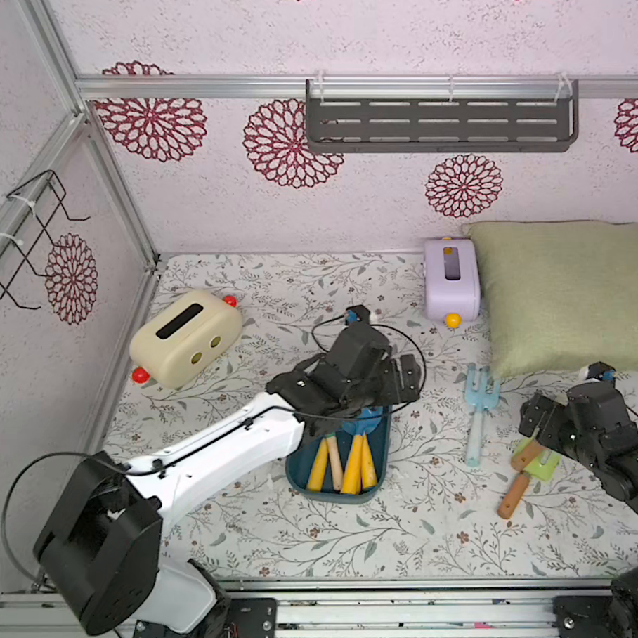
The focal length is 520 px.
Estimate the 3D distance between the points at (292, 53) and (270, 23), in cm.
5.9
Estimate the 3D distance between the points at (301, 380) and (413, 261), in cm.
66.8
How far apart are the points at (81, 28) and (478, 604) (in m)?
1.129
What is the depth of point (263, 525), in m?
0.854
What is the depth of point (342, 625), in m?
0.765
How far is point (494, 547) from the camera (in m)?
0.832
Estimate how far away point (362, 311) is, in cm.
76.4
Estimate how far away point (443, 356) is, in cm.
106.3
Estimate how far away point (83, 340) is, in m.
1.011
